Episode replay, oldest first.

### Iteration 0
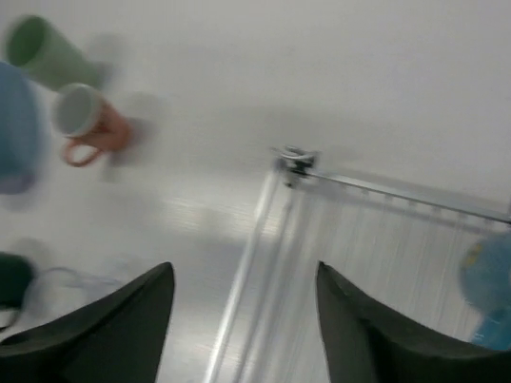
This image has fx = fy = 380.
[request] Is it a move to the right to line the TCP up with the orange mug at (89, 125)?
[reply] no

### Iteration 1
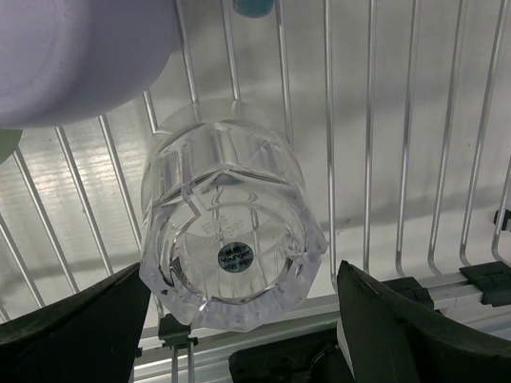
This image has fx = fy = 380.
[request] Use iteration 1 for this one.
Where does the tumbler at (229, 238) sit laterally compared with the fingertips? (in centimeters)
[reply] left by 0.4 centimeters
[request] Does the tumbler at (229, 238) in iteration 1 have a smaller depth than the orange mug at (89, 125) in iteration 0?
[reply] yes
